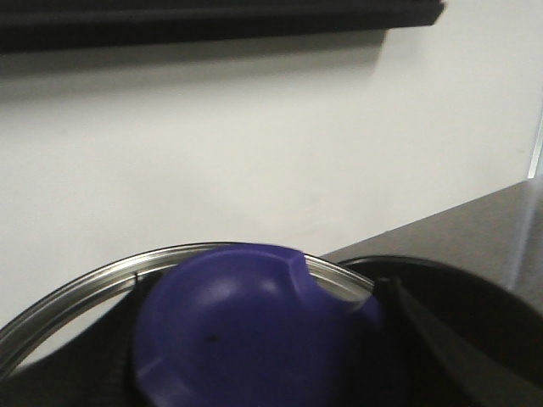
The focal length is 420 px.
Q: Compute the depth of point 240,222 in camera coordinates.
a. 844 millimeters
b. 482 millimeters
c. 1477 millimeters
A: b
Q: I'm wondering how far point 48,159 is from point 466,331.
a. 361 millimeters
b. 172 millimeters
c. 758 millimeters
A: a
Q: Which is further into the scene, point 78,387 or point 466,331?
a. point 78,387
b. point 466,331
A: b
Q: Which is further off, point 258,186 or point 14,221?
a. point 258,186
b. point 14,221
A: a
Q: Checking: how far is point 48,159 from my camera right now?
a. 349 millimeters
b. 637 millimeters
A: a
